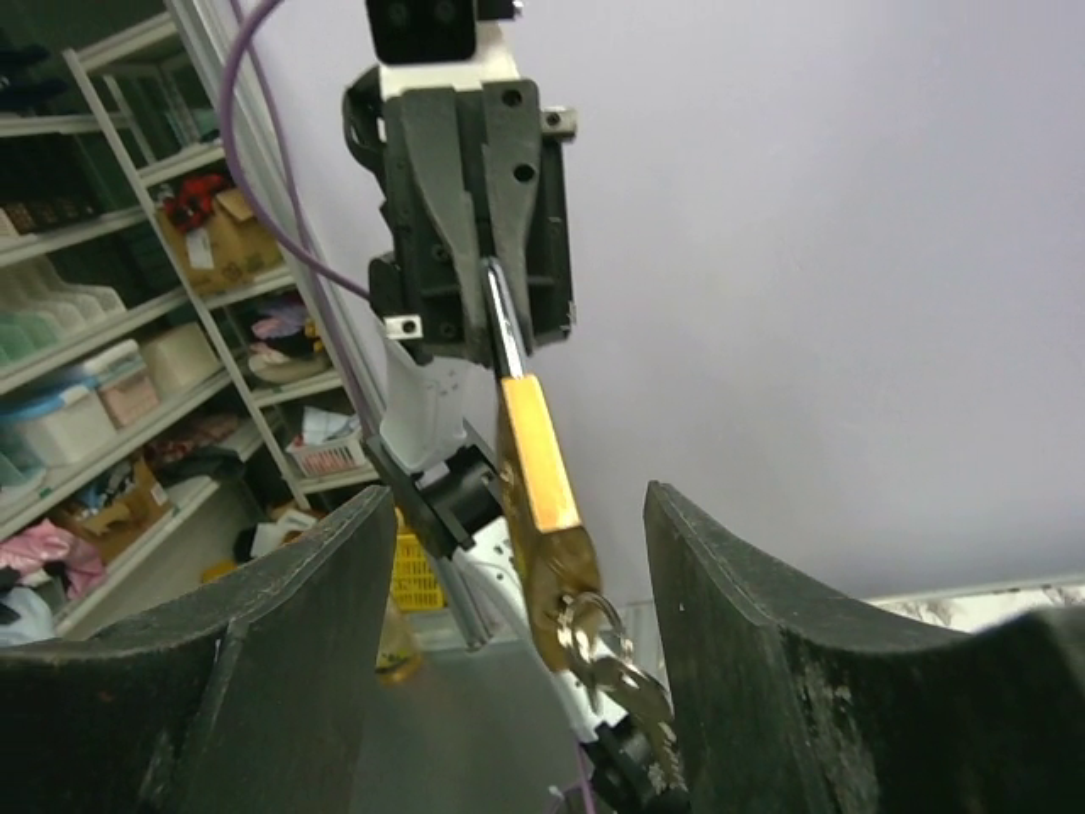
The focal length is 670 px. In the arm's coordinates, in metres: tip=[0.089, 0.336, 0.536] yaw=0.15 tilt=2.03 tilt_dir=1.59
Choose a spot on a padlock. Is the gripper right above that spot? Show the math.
Padlock: at (538, 458)
Where the gripper would land: (519, 498)
Offset right in the image ≈ 0.006 m
Offset up in the image ≈ 0.003 m
Image right, in the arm's axes = (cos(yaw), sin(yaw)) = (cos(0.15), sin(0.15)) = (0.989, 0.149)
Image up, in the arm's axes = (-sin(yaw), cos(yaw)) = (-0.149, 0.989)
Move = offset right × image right + offset up × image up = 0.006 × (0.989, 0.149) + 0.003 × (-0.149, 0.989) = (0.005, 0.004) m
Goal = tip + move = (0.089, 0.336) + (0.005, 0.004) = (0.094, 0.340) m
Length of the move = √(0.005² + 0.004²) = 0.006 m
Lined up (within 0.02 m)? 0.006 < 0.02, so yes
